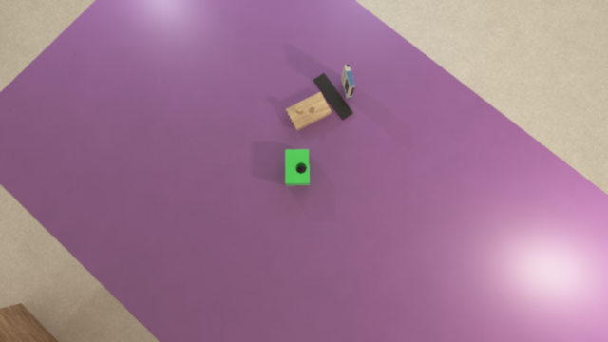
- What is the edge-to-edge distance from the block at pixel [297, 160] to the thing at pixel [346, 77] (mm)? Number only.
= 154
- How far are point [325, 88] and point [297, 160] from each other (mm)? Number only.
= 189
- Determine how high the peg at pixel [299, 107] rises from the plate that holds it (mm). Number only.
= 19
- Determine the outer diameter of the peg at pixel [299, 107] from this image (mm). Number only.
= 17
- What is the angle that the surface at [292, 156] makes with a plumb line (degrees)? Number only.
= 90
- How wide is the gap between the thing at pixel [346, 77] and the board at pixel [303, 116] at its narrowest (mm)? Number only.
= 48
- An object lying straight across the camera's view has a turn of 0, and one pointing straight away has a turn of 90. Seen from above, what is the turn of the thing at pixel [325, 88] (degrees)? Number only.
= 56
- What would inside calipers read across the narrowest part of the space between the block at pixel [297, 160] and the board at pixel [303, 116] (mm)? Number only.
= 53
